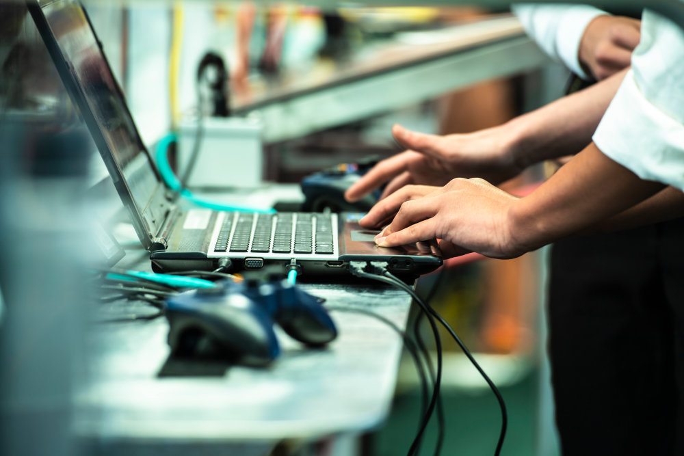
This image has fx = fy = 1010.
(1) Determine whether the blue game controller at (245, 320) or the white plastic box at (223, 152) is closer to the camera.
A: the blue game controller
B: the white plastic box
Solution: A
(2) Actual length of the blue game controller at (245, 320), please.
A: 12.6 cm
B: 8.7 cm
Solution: A
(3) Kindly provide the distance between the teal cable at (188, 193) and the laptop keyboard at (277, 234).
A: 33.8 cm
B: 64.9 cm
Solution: A
